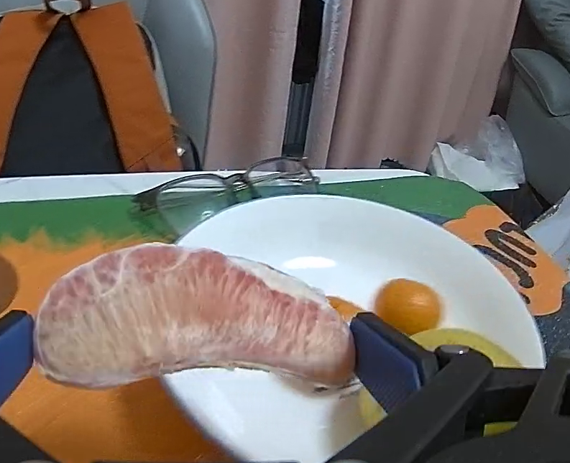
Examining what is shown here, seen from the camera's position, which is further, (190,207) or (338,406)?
(190,207)

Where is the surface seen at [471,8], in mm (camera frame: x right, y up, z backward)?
(666, 735, -1642)

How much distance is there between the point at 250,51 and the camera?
1.476 m

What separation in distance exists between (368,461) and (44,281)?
0.901ft

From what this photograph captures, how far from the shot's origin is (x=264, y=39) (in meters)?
1.467

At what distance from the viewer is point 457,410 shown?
82 millimetres

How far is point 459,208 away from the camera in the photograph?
436mm

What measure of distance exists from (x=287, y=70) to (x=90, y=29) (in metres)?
1.015

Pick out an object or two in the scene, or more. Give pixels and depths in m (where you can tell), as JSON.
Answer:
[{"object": "backpack", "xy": [48, 99], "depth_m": 0.561}, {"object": "white plate", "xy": [313, 228], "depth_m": 0.330}, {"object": "peeled pink pomelo segment", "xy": [191, 322], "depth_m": 0.134}, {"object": "pear", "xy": [466, 341]}]

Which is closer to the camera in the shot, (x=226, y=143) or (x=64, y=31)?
(x=64, y=31)

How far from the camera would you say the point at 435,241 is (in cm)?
32.6

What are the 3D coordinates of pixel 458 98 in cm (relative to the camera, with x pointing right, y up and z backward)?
(65.4, 47.3, -186.9)

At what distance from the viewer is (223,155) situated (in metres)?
1.646

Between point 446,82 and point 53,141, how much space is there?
60.50 inches

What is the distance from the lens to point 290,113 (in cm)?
173.9

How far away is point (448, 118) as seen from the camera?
1909 millimetres

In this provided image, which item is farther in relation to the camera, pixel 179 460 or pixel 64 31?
pixel 64 31

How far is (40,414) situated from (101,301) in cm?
13.5
